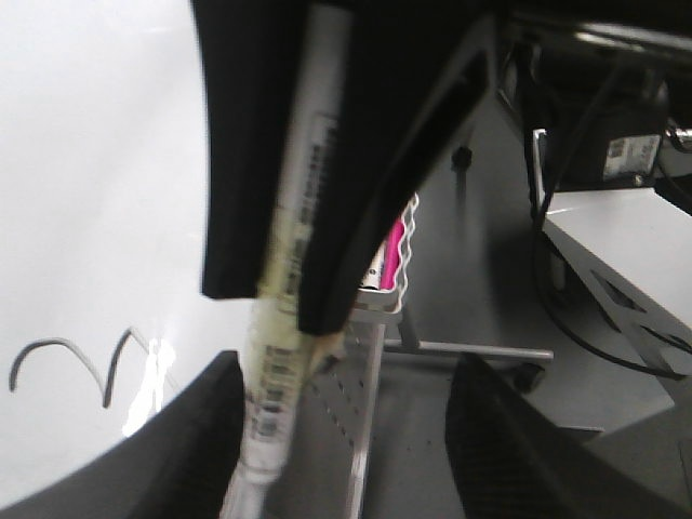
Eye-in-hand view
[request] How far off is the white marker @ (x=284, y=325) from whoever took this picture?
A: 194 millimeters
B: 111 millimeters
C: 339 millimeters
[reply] B
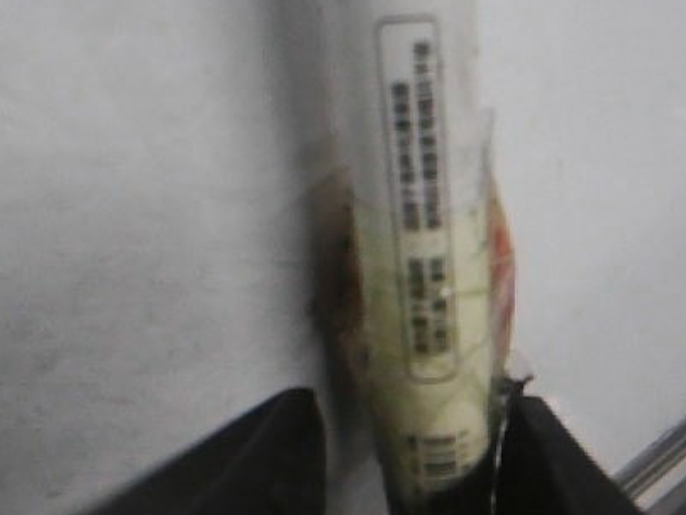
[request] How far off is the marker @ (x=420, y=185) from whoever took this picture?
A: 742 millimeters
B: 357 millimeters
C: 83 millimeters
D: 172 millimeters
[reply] C
